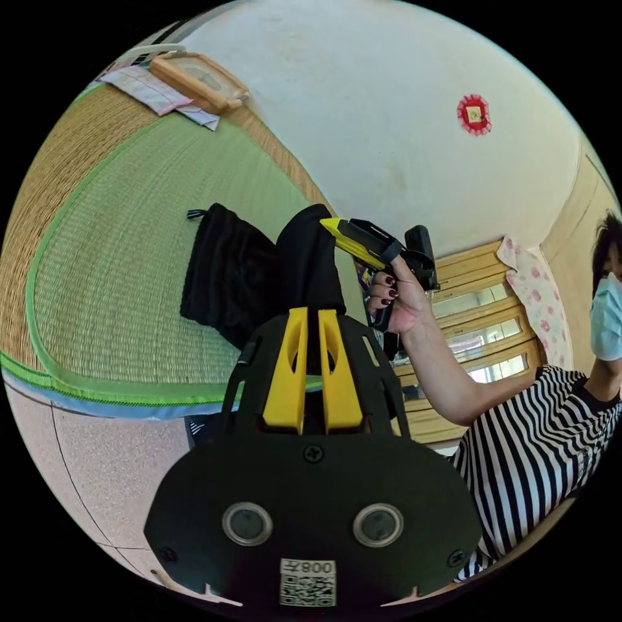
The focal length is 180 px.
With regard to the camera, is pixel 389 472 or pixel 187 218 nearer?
pixel 389 472

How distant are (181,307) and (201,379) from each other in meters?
0.106

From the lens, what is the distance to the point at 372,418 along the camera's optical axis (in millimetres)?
61

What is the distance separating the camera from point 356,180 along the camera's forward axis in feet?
3.323

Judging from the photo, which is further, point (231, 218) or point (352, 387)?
point (231, 218)

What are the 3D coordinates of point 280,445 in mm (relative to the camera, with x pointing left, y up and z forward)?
(10, -41, 49)

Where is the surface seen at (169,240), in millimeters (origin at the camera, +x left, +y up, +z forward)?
(223, 120, 216)

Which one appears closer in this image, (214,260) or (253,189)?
(214,260)

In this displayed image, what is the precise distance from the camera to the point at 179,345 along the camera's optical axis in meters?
0.208

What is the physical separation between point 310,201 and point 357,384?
0.920 m

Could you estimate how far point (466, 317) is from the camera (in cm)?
180.5

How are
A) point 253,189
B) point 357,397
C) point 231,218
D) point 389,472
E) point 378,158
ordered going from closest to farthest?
1. point 389,472
2. point 357,397
3. point 231,218
4. point 253,189
5. point 378,158

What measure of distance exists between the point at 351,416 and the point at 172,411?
25.2cm

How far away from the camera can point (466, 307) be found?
1.837 meters

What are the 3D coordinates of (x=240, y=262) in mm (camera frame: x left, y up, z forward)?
(126, 96, 295)

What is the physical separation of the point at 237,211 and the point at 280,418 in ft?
1.418

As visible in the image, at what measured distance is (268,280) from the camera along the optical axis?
328mm

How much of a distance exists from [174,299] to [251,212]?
0.298 m

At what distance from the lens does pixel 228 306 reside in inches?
10.02

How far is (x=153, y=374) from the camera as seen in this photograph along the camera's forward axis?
16.6 centimetres

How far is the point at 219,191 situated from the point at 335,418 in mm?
462

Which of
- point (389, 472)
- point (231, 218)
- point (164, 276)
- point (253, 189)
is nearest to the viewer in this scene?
point (389, 472)

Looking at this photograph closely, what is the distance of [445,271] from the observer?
1956 millimetres
